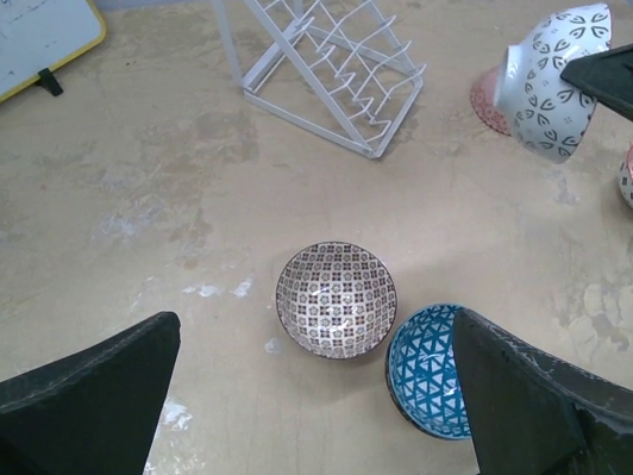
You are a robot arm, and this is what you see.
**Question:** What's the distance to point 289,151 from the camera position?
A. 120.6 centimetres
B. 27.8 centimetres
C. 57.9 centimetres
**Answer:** C

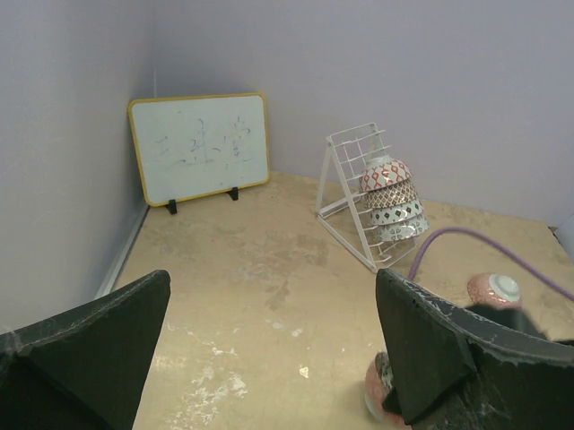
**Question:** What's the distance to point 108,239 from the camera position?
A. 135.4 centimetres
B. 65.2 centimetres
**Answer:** B

